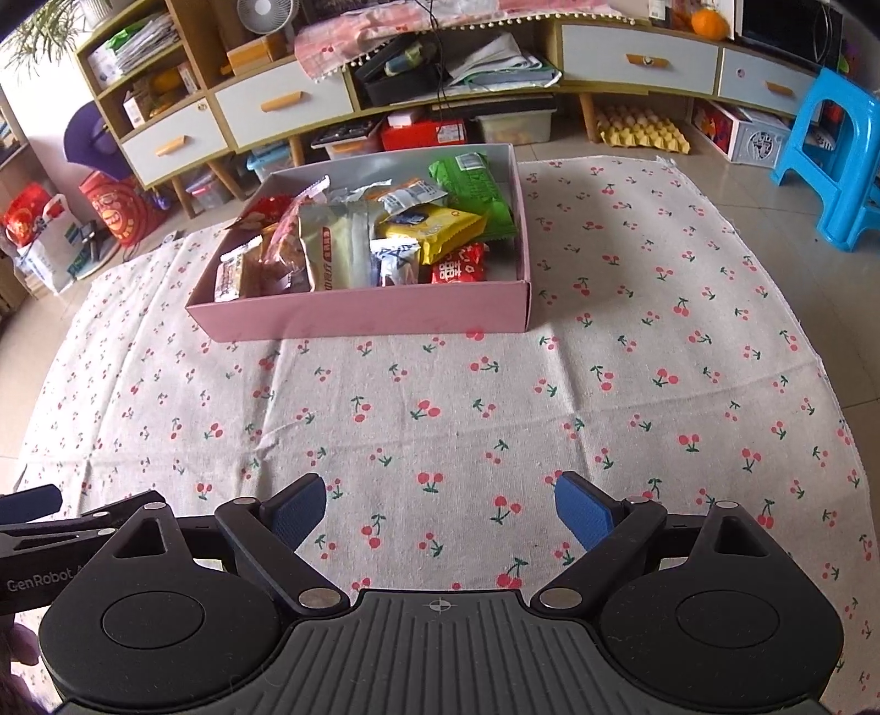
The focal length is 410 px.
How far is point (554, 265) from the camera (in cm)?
29.6
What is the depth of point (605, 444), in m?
0.214
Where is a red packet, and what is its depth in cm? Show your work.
Position in the image: (459, 264)
Edges: (434, 264), (484, 261)
Apparent span = √((484 − 434)² + (264 − 261)²) = 50 px
True span ≈ 3.4 cm
Distance = focal length × true span ÷ apparent span = 410 × 3.4 ÷ 50 = 27.9 cm
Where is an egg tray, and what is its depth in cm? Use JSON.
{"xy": [641, 131], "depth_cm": 96.4}
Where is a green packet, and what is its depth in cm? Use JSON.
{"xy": [472, 186], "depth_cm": 29.7}
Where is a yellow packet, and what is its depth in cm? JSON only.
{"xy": [434, 228], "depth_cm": 26.3}
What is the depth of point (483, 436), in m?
0.230
